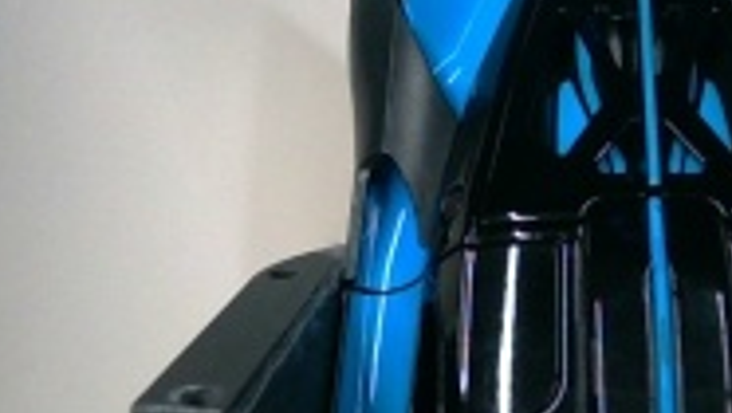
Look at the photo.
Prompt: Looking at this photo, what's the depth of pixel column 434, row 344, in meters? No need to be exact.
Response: 0.08

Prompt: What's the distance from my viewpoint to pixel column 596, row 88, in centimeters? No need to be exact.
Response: 8

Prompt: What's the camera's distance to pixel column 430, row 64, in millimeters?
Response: 87

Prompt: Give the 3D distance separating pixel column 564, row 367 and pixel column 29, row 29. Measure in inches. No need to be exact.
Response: 3

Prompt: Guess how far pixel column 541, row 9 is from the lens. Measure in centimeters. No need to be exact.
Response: 9

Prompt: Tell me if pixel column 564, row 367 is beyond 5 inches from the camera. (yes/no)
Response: No.

